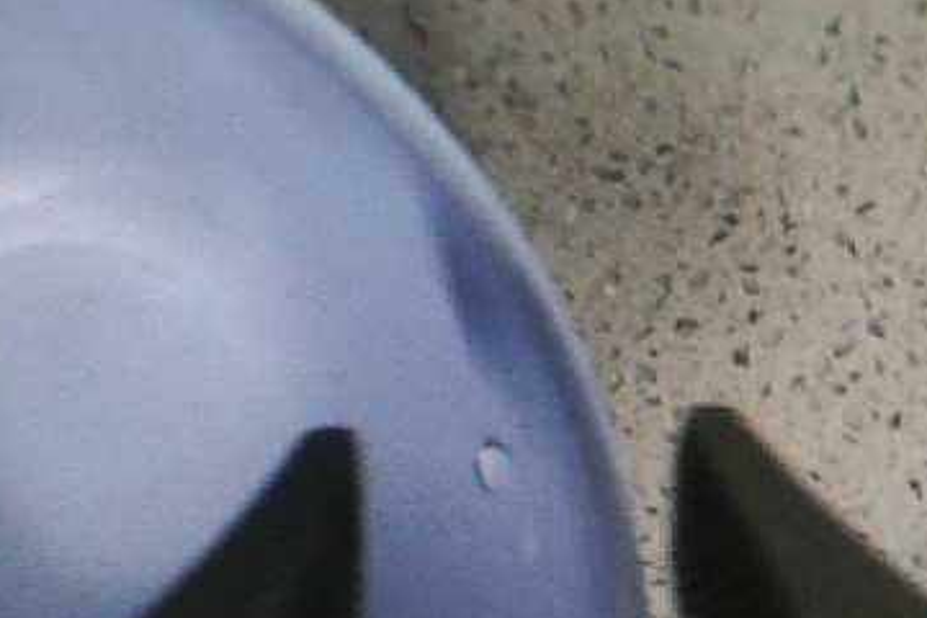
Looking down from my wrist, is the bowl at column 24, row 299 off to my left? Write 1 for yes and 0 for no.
1
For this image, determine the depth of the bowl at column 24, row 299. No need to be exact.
about 173 millimeters
